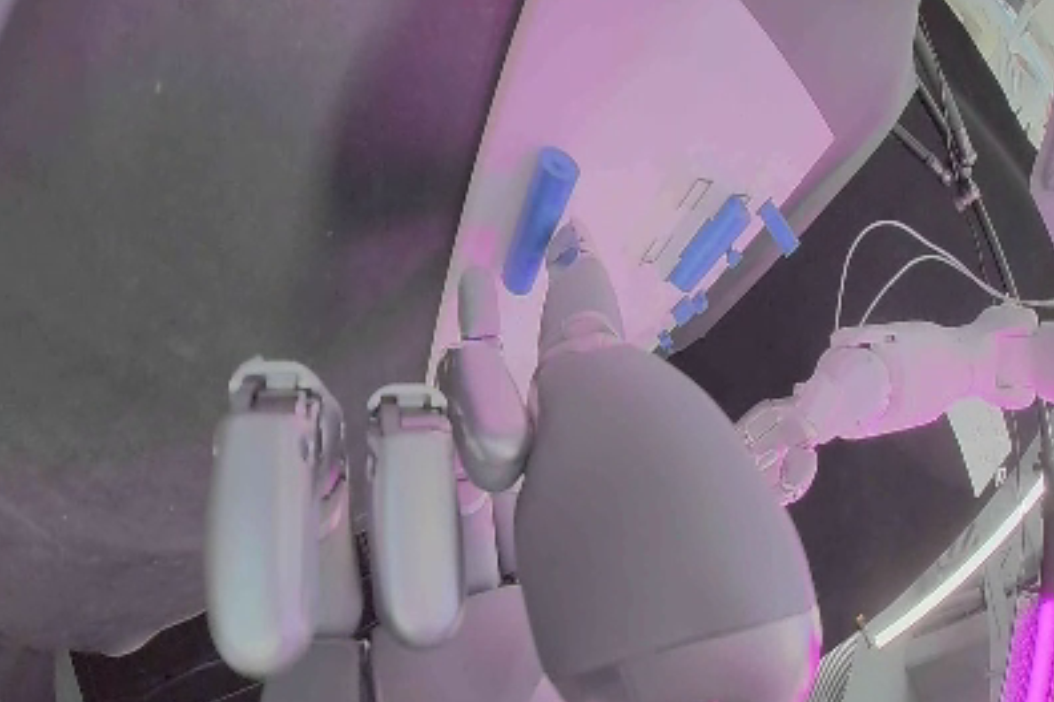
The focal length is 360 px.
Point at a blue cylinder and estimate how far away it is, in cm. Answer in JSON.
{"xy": [554, 182], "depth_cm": 10.6}
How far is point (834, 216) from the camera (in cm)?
60.9
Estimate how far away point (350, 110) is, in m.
0.068
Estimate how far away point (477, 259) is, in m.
0.136
